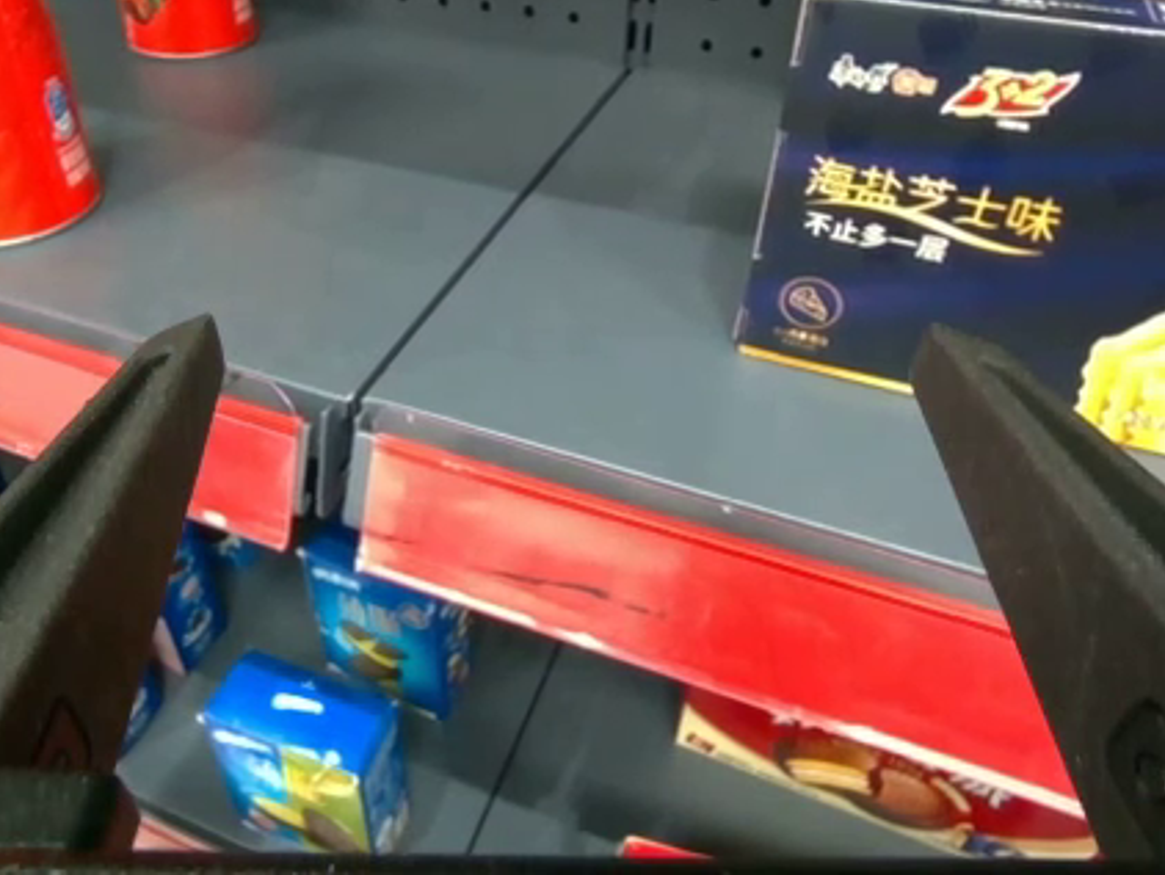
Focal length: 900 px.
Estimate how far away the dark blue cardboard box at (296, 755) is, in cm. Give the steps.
Real size ≈ 13.3 cm
Edge pixels: (204, 724), (408, 794)
Size in the image = √((408 - 204)² + (794 - 724)²) = 216 px
Distance = focal length · real size / size in the image = 900 · 13.3 / 216 = 55.4 cm
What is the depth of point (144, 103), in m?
0.430
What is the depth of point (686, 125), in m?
0.420
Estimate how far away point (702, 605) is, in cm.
22.9
